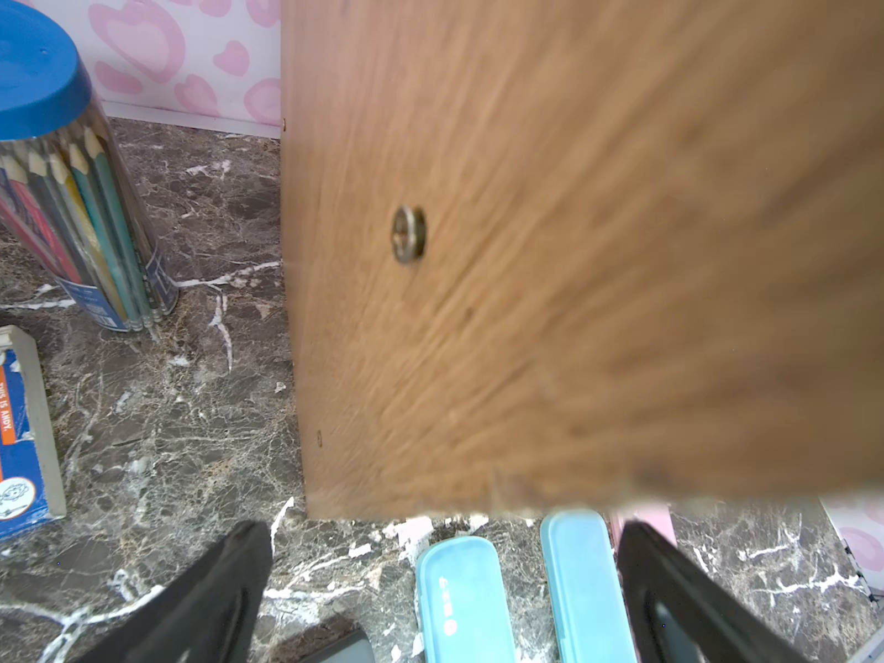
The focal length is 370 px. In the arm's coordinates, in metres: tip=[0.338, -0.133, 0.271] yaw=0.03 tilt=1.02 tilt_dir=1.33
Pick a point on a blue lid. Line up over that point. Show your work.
Blue lid: at (8, 81)
Where the gripper would land: (317, 541)
Offset right in the picture ≈ -0.174 m
Offset up in the picture ≈ 0.159 m
Picture right, in the arm's axes = (cos(yaw), sin(yaw)) = (cos(0.03), sin(0.03)) = (1.000, 0.030)
Picture up, in the arm's axes = (-sin(yaw), cos(yaw)) = (-0.030, 1.000)
Move = offset right * picture right + offset up * picture up = -0.174 * (1.000, 0.030) + 0.159 * (-0.030, 1.000) = (-0.179, 0.154) m
Goal = tip + move = (0.338, -0.133) + (-0.179, 0.154) = (0.159, 0.021) m
Length of the move = sqrt((-0.179)^2 + 0.154^2) = 0.236 m
Lined up to begin with (within 0.02 m)? 0.236 >= 0.02, so no
